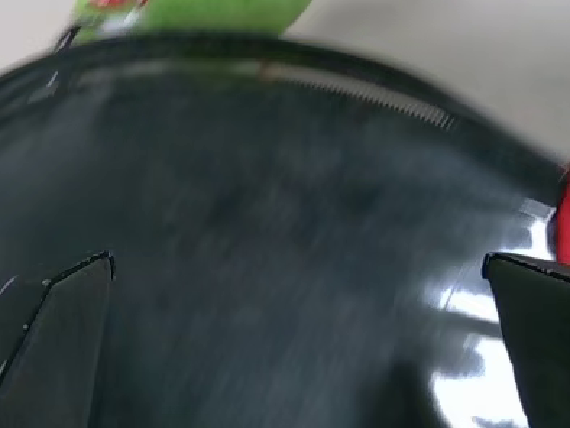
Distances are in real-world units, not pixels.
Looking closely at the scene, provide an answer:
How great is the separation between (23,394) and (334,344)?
0.214ft

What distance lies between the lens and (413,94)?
0.159 meters

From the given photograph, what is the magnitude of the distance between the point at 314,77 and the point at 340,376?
0.278ft

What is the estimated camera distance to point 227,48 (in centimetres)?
16.2

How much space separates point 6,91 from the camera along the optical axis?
0.488ft

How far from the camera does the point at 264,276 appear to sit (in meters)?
0.122

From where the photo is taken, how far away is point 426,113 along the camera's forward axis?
0.155 m

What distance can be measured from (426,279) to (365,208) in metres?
0.022

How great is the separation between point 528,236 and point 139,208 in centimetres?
9.0

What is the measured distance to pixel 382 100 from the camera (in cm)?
15.7

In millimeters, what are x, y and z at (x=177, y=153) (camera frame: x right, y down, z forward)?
(-27, -15, 140)

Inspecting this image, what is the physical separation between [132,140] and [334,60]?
62mm

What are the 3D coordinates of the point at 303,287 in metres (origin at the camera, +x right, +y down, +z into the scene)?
(0.004, 0.015, 0.122)

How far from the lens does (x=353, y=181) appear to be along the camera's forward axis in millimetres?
140

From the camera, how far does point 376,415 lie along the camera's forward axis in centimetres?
10.9

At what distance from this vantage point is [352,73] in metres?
0.162

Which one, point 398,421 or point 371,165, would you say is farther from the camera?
point 371,165

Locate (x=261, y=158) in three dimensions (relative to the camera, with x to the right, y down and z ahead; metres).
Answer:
(-0.006, -0.014, 0.142)

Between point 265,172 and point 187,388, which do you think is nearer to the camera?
point 187,388

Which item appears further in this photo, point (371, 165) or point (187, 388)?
point (371, 165)

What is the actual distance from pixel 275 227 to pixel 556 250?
69 millimetres
